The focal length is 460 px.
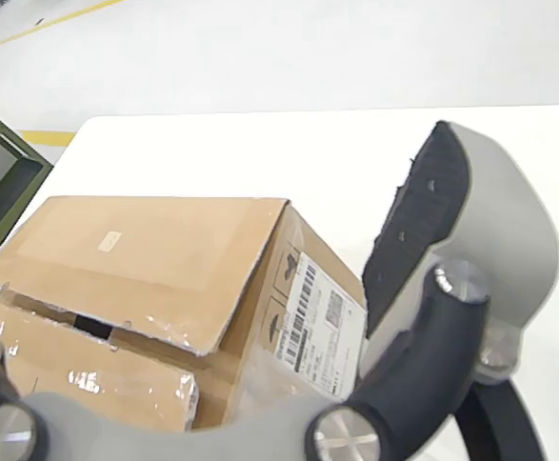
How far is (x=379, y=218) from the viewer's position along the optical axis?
0.476 m

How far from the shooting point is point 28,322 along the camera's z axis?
350 millimetres

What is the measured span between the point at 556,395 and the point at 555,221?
0.131 m

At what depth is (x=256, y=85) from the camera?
70.03 inches

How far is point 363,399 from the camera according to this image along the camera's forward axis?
73 mm

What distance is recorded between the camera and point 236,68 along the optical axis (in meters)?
1.895

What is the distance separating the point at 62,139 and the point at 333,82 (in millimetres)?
1511

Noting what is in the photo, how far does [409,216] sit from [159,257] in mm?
264

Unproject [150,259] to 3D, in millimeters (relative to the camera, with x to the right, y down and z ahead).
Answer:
(-96, 23, 338)

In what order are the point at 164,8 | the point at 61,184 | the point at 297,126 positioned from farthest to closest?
the point at 164,8 → the point at 61,184 → the point at 297,126

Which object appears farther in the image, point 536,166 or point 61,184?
point 61,184

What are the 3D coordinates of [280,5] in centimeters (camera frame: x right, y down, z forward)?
(1.4, -103.7, 200.1)

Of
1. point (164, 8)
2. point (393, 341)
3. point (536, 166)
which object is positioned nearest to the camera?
point (393, 341)

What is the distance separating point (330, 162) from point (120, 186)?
0.355m

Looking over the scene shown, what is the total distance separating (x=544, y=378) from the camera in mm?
361

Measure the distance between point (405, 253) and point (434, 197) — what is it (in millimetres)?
12

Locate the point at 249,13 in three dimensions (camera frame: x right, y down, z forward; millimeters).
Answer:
(-136, -1048, 2093)

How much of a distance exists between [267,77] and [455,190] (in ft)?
5.879

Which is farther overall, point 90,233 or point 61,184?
point 61,184

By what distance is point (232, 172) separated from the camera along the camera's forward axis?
61.0 cm

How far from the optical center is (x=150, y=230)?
0.358 meters

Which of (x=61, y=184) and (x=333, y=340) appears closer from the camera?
(x=333, y=340)

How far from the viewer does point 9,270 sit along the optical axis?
1.305ft
